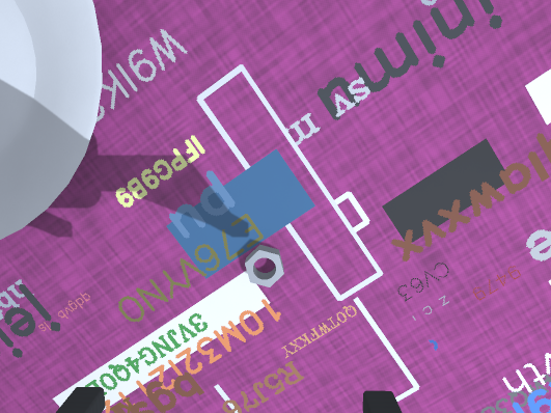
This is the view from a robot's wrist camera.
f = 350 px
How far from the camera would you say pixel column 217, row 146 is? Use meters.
0.187 meters

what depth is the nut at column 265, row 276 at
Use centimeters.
19.4 centimeters

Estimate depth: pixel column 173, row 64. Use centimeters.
17.9 centimeters

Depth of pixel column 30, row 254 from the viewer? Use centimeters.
19.8 centimeters

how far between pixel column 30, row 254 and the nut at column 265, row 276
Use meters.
0.136 meters

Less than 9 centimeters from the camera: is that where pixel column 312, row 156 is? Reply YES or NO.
NO

